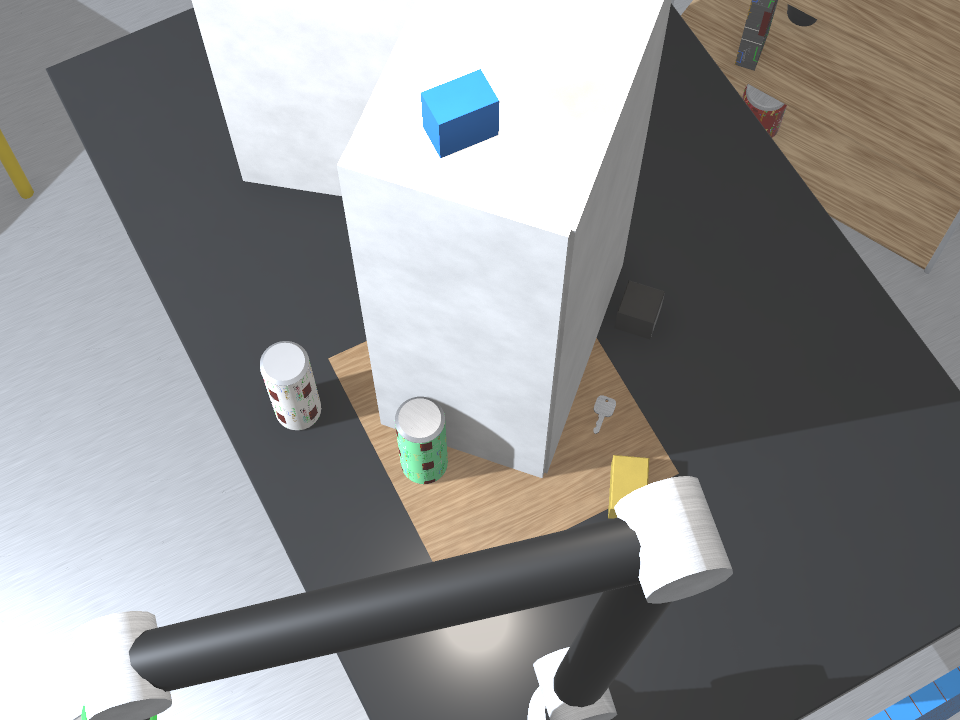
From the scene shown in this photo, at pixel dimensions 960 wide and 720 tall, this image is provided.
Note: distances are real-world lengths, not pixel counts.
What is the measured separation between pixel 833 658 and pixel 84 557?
1.467m

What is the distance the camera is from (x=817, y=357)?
1668mm

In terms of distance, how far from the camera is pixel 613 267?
1594 mm

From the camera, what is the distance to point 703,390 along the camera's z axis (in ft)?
5.414

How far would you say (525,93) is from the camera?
1.169 meters

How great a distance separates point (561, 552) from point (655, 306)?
28.32 inches

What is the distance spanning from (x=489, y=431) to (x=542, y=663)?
28.8 centimetres

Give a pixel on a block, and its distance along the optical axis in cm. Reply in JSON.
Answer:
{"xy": [460, 113], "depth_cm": 110.4}

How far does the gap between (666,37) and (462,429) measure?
2.111 feet

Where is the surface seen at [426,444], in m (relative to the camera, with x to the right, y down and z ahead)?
(-0.056, 0.089, 1.490)

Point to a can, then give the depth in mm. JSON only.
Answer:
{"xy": [422, 439], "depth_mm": 1482}

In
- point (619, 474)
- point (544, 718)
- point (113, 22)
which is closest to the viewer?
point (544, 718)

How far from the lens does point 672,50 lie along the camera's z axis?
185.5cm

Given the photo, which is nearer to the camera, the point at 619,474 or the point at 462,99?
the point at 462,99

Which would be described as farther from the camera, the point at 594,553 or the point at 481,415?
the point at 481,415

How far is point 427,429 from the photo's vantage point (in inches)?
58.47

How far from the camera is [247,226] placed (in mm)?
1744

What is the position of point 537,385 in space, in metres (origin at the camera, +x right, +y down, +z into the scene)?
(0.056, 0.025, 1.382)

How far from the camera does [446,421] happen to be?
155.3 centimetres
